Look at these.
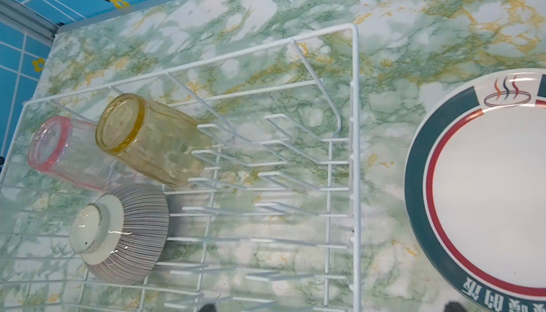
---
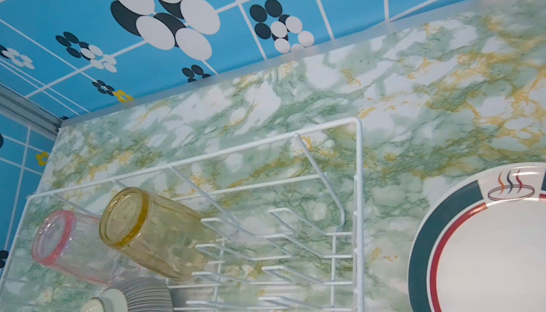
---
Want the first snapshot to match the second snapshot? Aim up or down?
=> up
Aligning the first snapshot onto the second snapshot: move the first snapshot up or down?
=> down
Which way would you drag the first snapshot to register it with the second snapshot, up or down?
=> down
